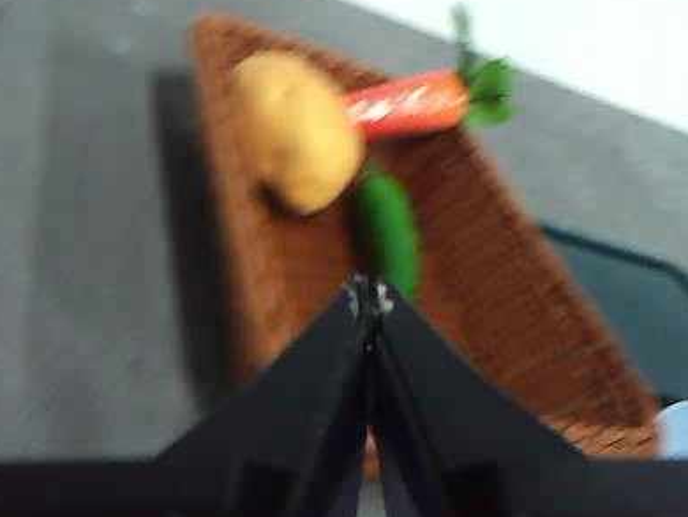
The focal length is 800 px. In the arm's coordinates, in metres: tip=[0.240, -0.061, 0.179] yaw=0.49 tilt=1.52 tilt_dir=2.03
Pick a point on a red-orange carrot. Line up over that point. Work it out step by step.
Red-orange carrot: pixel (404, 101)
Spot straight below the gripper: below the picture
Error right in the picture ≈ 0.065 m
Error up in the picture ≈ 0.358 m
Picture right, in the arm's axes = (cos(yaw), sin(yaw)) = (cos(0.49), sin(0.49)) = (0.882, 0.471)
Picture up, in the arm's axes = (-sin(yaw), cos(yaw)) = (-0.471, 0.882)
Move = error right × picture right + error up × picture up = 0.065 × (0.882, 0.471) + 0.358 × (-0.471, 0.882) = (-0.111, 0.346) m
New position = tip + move = (0.240, -0.061) + (-0.111, 0.346) = (0.129, 0.285) m
Distance to move = √((-0.111)² + 0.346²) = 0.363 m
Lined up to begin with (within 0.02 m)? 0.363 ≥ 0.02, so no
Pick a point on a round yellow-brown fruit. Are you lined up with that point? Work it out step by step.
Round yellow-brown fruit: pixel (290, 131)
Spot straight below the gripper: below the picture
Error right in the picture ≈ 0.001 m
Error up in the picture ≈ 0.263 m
Picture right, in the arm's axes = (cos(yaw), sin(yaw)) = (cos(0.49), sin(0.49)) = (0.882, 0.471)
Picture up, in the arm's axes = (-sin(yaw), cos(yaw)) = (-0.471, 0.882)
Move = error right × picture right + error up × picture up = 0.001 × (0.882, 0.471) + 0.263 × (-0.471, 0.882) = (-0.123, 0.232) m
New position = tip + move = (0.240, -0.061) + (-0.123, 0.232) = (0.117, 0.171) m
Distance to move = √((-0.123)² + 0.232²) = 0.263 m
Lined up (within 0.02 m)? 0.263 ≥ 0.02, so no
